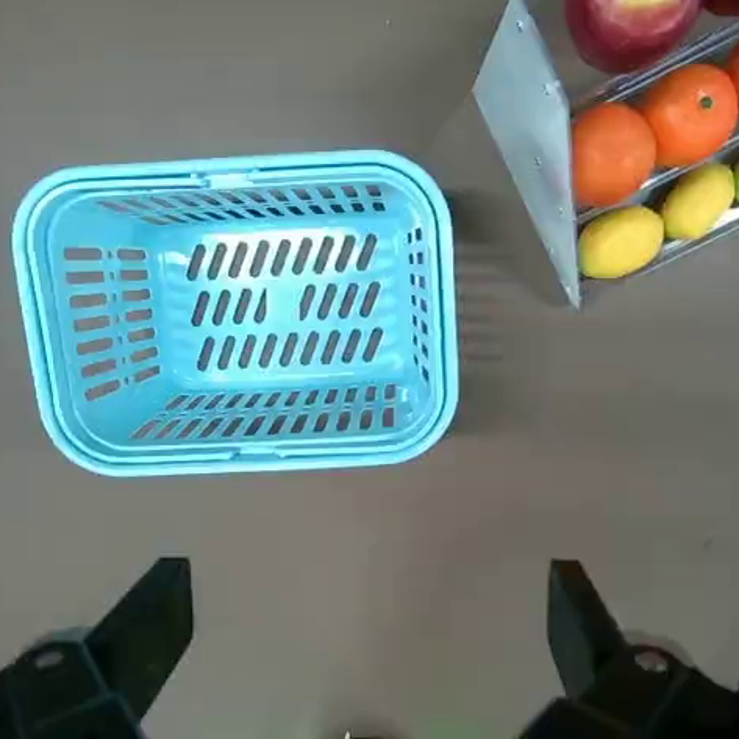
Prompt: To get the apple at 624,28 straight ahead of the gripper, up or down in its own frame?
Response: up

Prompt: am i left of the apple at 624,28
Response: Yes

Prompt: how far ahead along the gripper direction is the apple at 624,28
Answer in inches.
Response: 8.8

